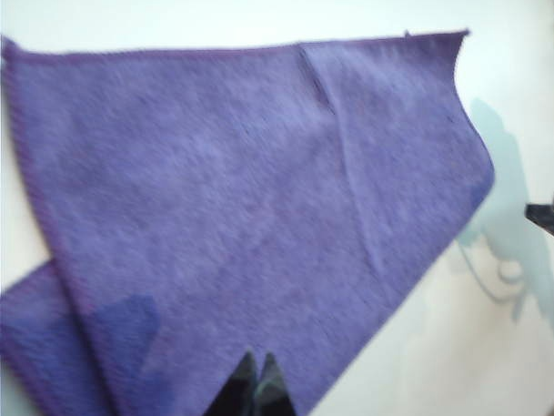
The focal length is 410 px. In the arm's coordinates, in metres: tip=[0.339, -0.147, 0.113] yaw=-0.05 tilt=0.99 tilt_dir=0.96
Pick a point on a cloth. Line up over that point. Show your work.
Cloth: pixel (235, 202)
Going straight down, the gripper lands at: (140, 348)
Offset right in the picture ≈ 0.034 m
Offset up in the picture ≈ 0.062 m
Picture right, in the arm's axes = (cos(yaw), sin(yaw)) = (cos(-0.05), sin(-0.05)) = (0.999, -0.050)
Picture up, in the arm's axes = (-sin(yaw), cos(yaw)) = (0.050, 0.999)
Move = offset right * picture right + offset up * picture up = 0.034 * (0.999, -0.050) + 0.062 * (0.050, 0.999) = (0.037, 0.060) m
Target = tip + move = (0.339, -0.147) + (0.037, 0.060) = (0.376, -0.087) m
Length of the move = sqrt(0.037^2 + 0.060^2) = 0.070 m
Lined up before the move (within 0.02 m)? 0.070 >= 0.02, so no
